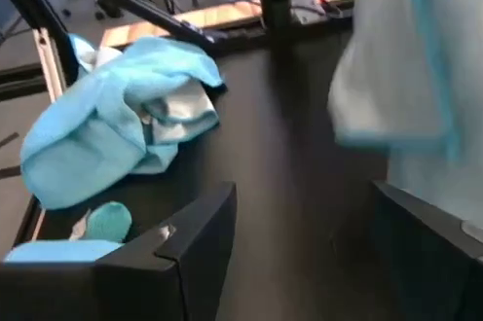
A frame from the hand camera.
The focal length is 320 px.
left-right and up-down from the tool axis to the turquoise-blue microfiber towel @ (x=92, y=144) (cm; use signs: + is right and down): [-24.3, 7.9]
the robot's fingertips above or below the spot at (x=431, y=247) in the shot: above
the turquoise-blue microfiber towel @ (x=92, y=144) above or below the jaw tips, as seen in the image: above
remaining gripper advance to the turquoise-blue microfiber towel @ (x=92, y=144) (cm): 26.8
